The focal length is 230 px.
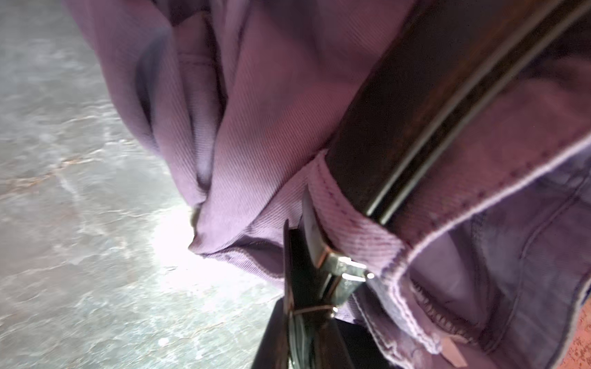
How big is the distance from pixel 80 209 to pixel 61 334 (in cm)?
10.3

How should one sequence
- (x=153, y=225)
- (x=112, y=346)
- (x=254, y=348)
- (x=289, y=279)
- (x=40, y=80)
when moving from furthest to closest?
1. (x=254, y=348)
2. (x=112, y=346)
3. (x=153, y=225)
4. (x=40, y=80)
5. (x=289, y=279)

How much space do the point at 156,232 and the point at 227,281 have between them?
77mm

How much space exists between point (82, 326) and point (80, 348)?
22 mm

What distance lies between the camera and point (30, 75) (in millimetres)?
120

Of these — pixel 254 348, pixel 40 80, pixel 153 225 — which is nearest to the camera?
pixel 40 80

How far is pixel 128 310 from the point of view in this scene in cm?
19.4

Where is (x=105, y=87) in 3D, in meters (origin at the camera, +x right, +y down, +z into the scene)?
(-0.107, -0.051, 0.131)

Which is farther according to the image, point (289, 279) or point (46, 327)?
point (46, 327)

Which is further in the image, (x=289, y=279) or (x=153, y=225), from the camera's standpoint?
(x=153, y=225)

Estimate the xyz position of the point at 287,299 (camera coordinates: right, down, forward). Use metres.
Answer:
(-0.003, 0.035, 0.077)

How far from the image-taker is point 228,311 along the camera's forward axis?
231 millimetres

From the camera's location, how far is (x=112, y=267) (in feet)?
0.574

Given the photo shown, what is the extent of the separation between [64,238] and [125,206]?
0.134 feet

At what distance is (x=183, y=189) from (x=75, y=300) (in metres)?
0.120

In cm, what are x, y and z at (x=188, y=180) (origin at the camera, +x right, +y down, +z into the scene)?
(-6.5, -0.3, 14.3)

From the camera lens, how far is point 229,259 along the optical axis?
0.608 feet

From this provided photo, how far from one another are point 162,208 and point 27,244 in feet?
0.255

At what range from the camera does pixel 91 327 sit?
0.189m

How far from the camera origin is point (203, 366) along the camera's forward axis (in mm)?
250

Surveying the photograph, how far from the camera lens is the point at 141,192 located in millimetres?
160

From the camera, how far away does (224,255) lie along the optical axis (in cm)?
18.1

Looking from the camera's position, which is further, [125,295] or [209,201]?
[125,295]
